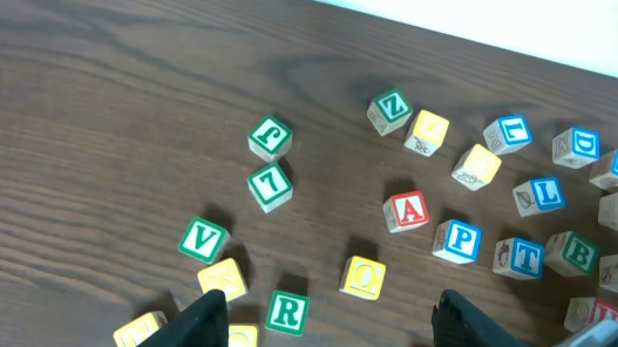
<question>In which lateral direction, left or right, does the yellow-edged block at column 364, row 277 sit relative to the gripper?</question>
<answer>right</answer>
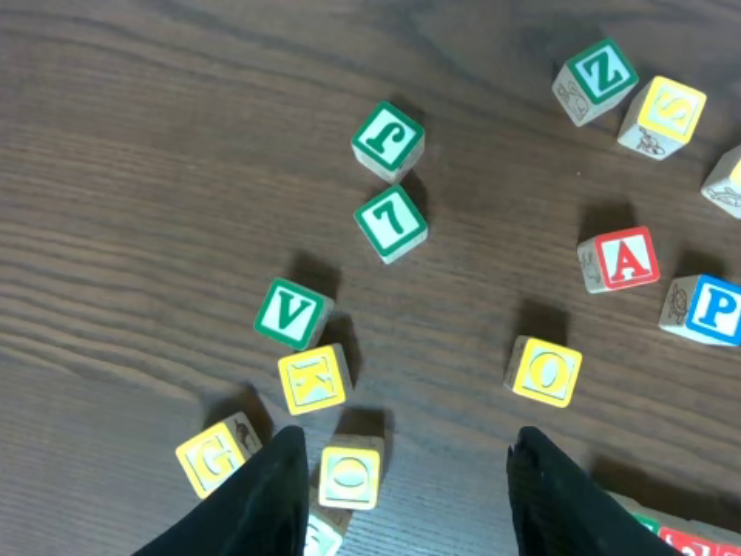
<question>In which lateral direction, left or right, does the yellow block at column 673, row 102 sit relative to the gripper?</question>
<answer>right</answer>
